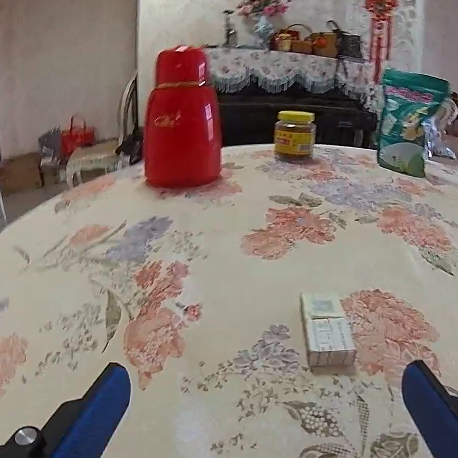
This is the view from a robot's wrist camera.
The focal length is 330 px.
### Edge to edge, how wide is the small carton in centimetres? Leave out the unit.
3.3

### Could you tell me how far apart the small carton @ (326,323) and the red flask @ (182,143) really are in centimetres? Leave out the unit.
39.2

### Report the depth value at the red flask @ (182,143). I need it in centimetres. Leave out the unit.
48.7

